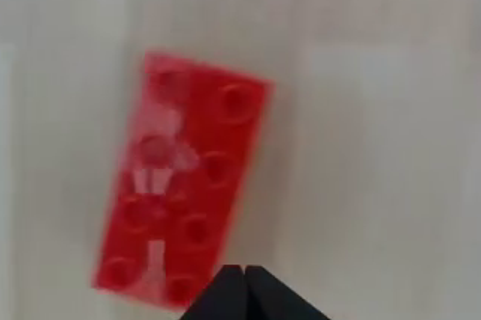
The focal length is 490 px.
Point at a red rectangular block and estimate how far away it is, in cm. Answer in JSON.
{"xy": [182, 175], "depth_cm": 11.6}
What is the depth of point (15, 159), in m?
0.141
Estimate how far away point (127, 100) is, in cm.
13.6
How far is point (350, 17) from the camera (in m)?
0.128
